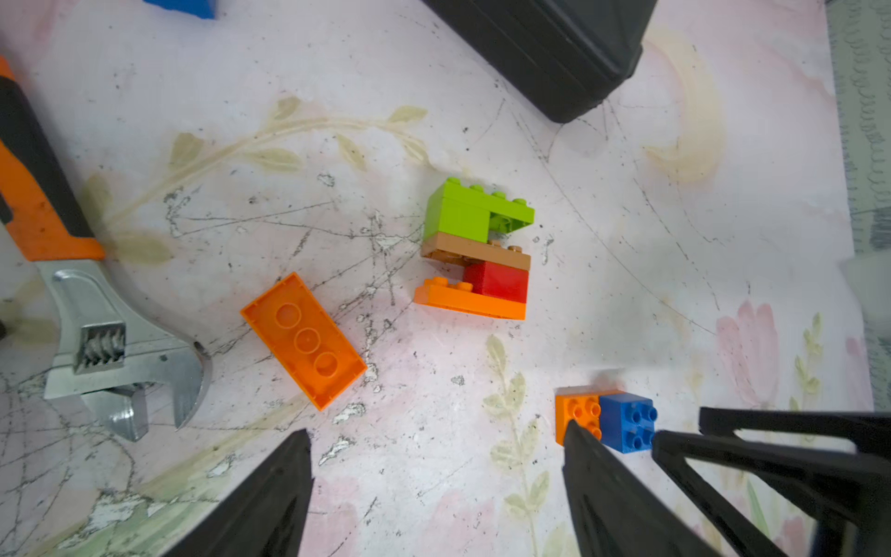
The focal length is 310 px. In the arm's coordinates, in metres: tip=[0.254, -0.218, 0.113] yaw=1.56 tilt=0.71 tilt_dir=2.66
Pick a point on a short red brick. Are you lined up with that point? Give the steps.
Short red brick: at (499, 282)
Where the gripper would land if lowered vertically: (377, 385)
Error right in the image: about 0.064 m
Error up in the image: about 0.058 m
Image right, in the arm's axes = (cos(yaw), sin(yaw)) = (cos(1.56), sin(1.56)) = (0.011, 1.000)
Image up, in the arm's axes = (-sin(yaw), cos(yaw)) = (-1.000, 0.011)
Move = error right * image right + error up * image up = 0.064 * (0.011, 1.000) + 0.058 * (-1.000, 0.011) = (-0.057, 0.065) m
New position = tip + move = (0.254, -0.218) + (-0.057, 0.065) = (0.197, -0.153) m
Distance to move = sqrt((-0.057)^2 + 0.065^2) = 0.086 m
Lined up (within 0.02 m)? 0.086 >= 0.02, so no
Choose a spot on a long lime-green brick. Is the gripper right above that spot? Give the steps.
Long lime-green brick: at (482, 212)
Where the gripper would land if lowered vertically: (377, 385)
Error right in the image: about 0.053 m
Error up in the image: about 0.097 m
Image right, in the arm's axes = (cos(yaw), sin(yaw)) = (cos(1.56), sin(1.56)) = (0.011, 1.000)
Image up, in the arm's axes = (-sin(yaw), cos(yaw)) = (-1.000, 0.011)
Move = error right * image right + error up * image up = 0.053 * (0.011, 1.000) + 0.097 * (-1.000, 0.011) = (-0.096, 0.054) m
New position = tip + move = (0.254, -0.218) + (-0.096, 0.054) = (0.158, -0.164) m
Distance to move = sqrt((-0.096)^2 + 0.054^2) = 0.110 m
Lined up (within 0.02 m)? 0.110 >= 0.02, so no
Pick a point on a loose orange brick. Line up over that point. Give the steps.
Loose orange brick: at (304, 340)
Where the gripper would land if lowered vertically: (377, 385)
Error right in the image: about -0.042 m
Error up in the image: about 0.027 m
Image right, in the arm's axes = (cos(yaw), sin(yaw)) = (cos(1.56), sin(1.56)) = (0.011, 1.000)
Image up, in the arm's axes = (-sin(yaw), cos(yaw)) = (-1.000, 0.011)
Move = error right * image right + error up * image up = -0.042 * (0.011, 1.000) + 0.027 * (-1.000, 0.011) = (-0.027, -0.042) m
New position = tip + move = (0.254, -0.218) + (-0.027, -0.042) = (0.227, -0.260) m
Distance to move = sqrt((-0.027)^2 + (-0.042)^2) = 0.050 m
Lined up to begin with (within 0.02 m)? 0.050 >= 0.02, so no
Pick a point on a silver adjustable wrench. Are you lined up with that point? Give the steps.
Silver adjustable wrench: at (121, 346)
Where the gripper would land if lowered vertically: (377, 385)
Error right in the image: about -0.118 m
Error up in the image: about 0.026 m
Image right, in the arm's axes = (cos(yaw), sin(yaw)) = (cos(1.56), sin(1.56)) = (0.011, 1.000)
Image up, in the arm's axes = (-sin(yaw), cos(yaw)) = (-1.000, 0.011)
Move = error right * image right + error up * image up = -0.118 * (0.011, 1.000) + 0.026 * (-1.000, 0.011) = (-0.027, -0.118) m
New position = tip + move = (0.254, -0.218) + (-0.027, -0.118) = (0.227, -0.336) m
Distance to move = sqrt((-0.027)^2 + (-0.118)^2) = 0.121 m
Lined up (within 0.02 m)? 0.121 >= 0.02, so no
